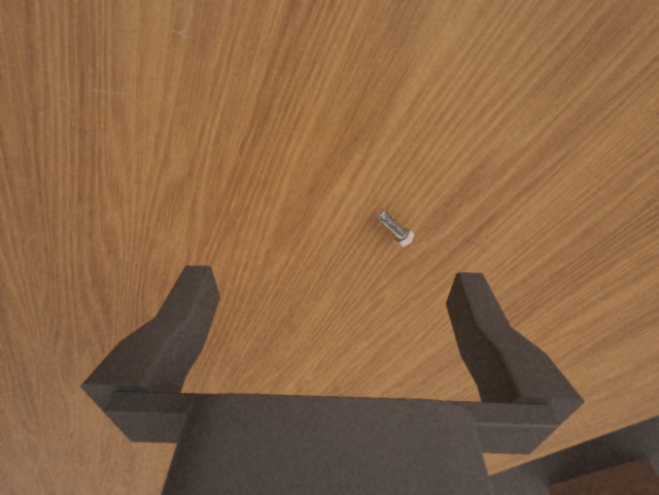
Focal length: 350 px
Distance of the surface at (120, 288) from the lens, in cm? Roughly is fine.
In this image, the depth of the surface at (120, 288) is roughly 20 centimeters.

Could you tell me how far apart the bolt at pixel (395, 227) and the surface at (37, 323) really are, in cm? Roughly is fine.
The vector from the bolt at pixel (395, 227) to the surface at (37, 323) has a length of 24 centimeters.

does the bolt at pixel (395, 227) sit further than 39 centimeters away from the lens
True or false?
False.

How far away from the viewer does the surface at (37, 323) sit, in cm? Roughly is fine.
The camera depth at the surface at (37, 323) is 23 centimeters.

